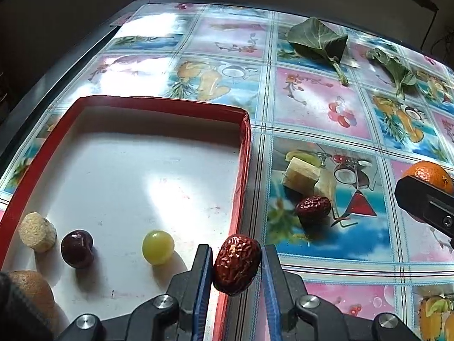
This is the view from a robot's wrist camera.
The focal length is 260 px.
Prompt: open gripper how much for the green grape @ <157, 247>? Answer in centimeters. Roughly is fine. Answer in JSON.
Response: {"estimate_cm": 2}

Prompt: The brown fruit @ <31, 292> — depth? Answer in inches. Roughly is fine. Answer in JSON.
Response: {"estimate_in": 5}

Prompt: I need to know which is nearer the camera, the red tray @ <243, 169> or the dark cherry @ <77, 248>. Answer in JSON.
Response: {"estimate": "dark cherry"}

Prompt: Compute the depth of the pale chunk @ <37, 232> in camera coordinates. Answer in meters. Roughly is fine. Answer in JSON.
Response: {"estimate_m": 0.17}

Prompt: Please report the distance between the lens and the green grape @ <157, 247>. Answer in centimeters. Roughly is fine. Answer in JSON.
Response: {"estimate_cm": 17}

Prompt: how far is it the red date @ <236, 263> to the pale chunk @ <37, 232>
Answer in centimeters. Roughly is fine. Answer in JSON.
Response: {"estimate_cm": 17}

